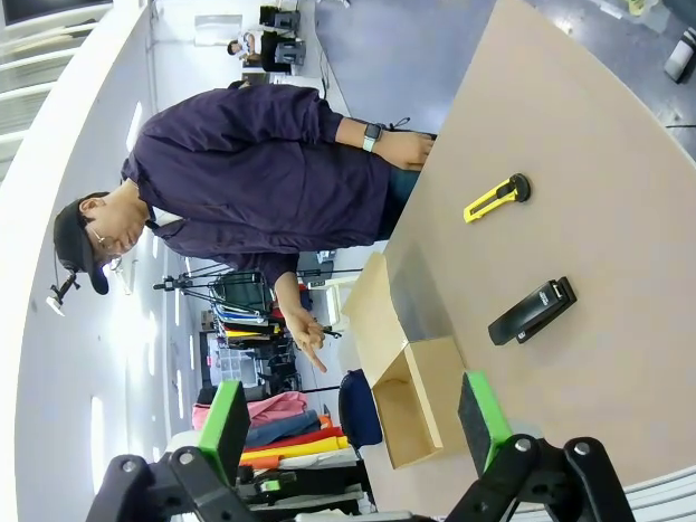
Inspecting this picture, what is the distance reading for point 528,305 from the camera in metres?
0.43

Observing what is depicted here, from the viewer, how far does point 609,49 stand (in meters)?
1.12

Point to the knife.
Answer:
(497, 196)

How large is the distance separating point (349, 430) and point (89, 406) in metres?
3.13

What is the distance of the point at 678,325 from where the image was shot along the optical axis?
27.8cm

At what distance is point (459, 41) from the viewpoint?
1.85 metres

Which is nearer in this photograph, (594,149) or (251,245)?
(594,149)

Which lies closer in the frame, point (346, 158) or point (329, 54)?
point (346, 158)

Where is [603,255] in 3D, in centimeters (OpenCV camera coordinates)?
(26.7, -0.7, 36.6)

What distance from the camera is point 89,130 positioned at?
284.5 cm

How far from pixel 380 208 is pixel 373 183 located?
0.06m

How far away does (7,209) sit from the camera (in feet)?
6.96

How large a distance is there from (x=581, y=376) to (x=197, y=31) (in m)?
5.24

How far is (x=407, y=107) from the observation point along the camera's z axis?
8.090 feet

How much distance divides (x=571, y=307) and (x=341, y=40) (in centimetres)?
371.4

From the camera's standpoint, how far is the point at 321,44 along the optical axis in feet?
12.91

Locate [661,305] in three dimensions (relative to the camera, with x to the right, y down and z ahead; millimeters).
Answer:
(293, 40, 297)

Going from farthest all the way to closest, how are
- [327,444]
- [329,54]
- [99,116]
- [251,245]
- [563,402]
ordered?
1. [329,54]
2. [99,116]
3. [327,444]
4. [251,245]
5. [563,402]
